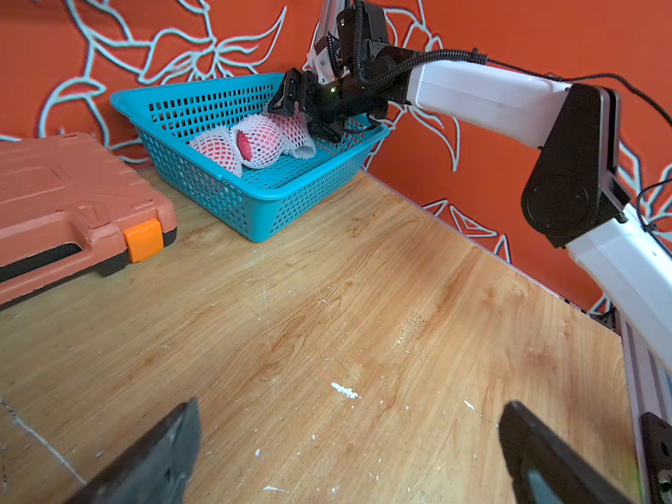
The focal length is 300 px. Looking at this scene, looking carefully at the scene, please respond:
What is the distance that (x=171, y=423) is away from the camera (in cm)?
8.6

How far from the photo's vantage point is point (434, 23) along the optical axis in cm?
52.3

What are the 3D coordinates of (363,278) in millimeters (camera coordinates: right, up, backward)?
(40, -33, -419)

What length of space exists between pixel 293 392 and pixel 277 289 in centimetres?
11.8

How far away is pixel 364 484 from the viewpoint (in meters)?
0.25

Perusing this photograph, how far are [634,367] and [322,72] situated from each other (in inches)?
24.99

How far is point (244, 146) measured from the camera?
476 millimetres

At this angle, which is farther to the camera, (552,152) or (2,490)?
(552,152)

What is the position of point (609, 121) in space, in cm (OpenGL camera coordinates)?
(24.3, 10.9, -25.3)

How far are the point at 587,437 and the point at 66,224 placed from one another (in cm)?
57.9

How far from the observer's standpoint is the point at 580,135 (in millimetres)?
249

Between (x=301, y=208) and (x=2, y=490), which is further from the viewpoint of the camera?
(x=301, y=208)

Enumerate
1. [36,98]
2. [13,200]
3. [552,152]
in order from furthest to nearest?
[36,98] → [13,200] → [552,152]

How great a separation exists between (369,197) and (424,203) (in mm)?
171

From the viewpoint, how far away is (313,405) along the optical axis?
0.944 ft

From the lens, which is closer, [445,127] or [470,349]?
[470,349]

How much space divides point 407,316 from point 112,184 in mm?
369

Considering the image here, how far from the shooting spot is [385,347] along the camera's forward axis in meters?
0.35

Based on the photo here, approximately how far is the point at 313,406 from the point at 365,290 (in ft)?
0.52

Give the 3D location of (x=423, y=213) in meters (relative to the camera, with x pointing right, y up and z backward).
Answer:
(0.171, 0.071, -0.579)

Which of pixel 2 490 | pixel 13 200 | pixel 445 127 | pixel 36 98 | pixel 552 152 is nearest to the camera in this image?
pixel 2 490

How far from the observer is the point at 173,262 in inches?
14.27

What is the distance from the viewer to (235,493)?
0.23 m
